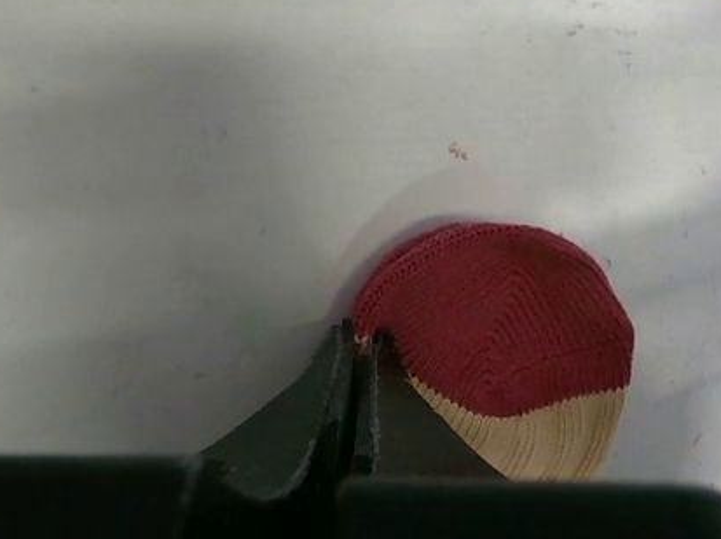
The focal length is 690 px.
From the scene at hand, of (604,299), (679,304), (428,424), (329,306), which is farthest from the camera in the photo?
(679,304)

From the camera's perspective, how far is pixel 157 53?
12.3cm

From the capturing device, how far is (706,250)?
21.8cm

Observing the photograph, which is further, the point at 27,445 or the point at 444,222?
the point at 444,222

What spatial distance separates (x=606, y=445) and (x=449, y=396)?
0.173 feet

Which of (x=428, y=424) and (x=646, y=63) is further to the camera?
(x=646, y=63)

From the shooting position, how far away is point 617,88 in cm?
18.4

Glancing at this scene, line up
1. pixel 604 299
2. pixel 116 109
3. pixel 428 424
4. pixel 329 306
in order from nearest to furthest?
pixel 428 424 → pixel 116 109 → pixel 329 306 → pixel 604 299

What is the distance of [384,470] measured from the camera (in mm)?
76

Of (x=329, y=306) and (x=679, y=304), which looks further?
(x=679, y=304)

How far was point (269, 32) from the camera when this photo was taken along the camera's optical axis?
13.3 centimetres

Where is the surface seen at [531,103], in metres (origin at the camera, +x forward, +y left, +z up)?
(0.170, -0.043, 0.042)

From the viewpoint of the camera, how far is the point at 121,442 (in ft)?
0.434

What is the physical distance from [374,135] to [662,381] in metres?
0.135

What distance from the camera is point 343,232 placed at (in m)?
0.149

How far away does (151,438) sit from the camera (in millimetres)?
135

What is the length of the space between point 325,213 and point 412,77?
1.43 inches

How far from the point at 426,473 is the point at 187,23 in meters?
0.092

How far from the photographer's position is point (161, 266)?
13.0cm

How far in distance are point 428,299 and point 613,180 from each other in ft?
0.237

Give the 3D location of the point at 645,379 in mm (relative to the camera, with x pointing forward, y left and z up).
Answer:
(214, -91, -35)

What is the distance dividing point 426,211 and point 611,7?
0.079 m

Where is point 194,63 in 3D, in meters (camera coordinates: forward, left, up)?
(0.127, 0.030, 0.038)
